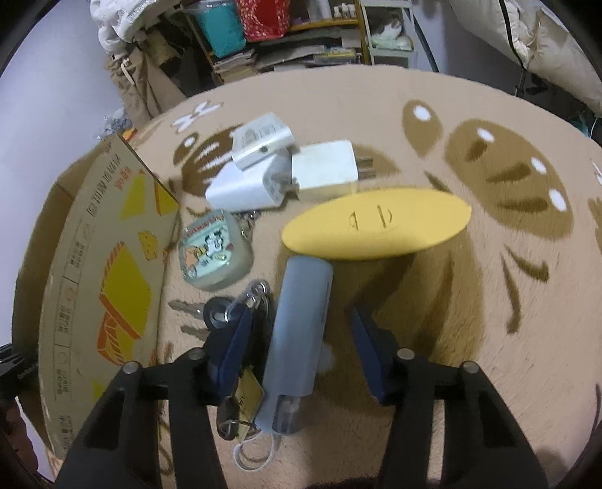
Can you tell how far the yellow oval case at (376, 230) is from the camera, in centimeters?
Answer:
about 14.9 centimeters
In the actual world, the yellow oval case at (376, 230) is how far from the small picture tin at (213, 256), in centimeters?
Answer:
about 11.2 centimeters
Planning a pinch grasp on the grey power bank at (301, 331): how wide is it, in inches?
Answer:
about 1.1 inches
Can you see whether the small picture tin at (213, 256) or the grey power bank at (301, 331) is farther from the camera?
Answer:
the small picture tin
